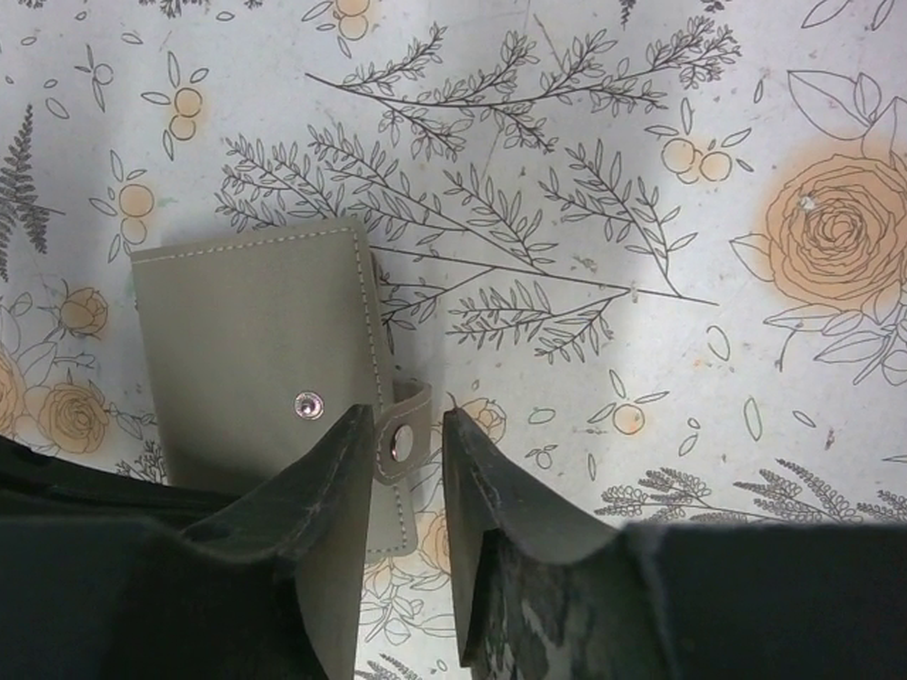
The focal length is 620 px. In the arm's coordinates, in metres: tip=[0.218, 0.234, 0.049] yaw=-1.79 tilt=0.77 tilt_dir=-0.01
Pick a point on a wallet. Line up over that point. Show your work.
Wallet: at (268, 354)
Spot straight below the gripper: (430, 394)
Offset right in the image ≈ -0.045 m
Offset up in the image ≈ 0.013 m
Image right, in the arm's axes = (cos(yaw), sin(yaw)) = (cos(-1.79), sin(-1.79)) = (-0.217, -0.976)
Image up, in the arm's axes = (-sin(yaw), cos(yaw)) = (0.976, -0.217)
Move = offset right × image right + offset up × image up = -0.045 × (-0.217, -0.976) + 0.013 × (0.976, -0.217) = (0.022, 0.041) m
New position = tip + move = (0.218, 0.234) + (0.022, 0.041) = (0.240, 0.275) m
Length of the move = √(0.022² + 0.041²) = 0.047 m
Lined up to begin with (within 0.02 m)? 0.047 ≥ 0.02, so no
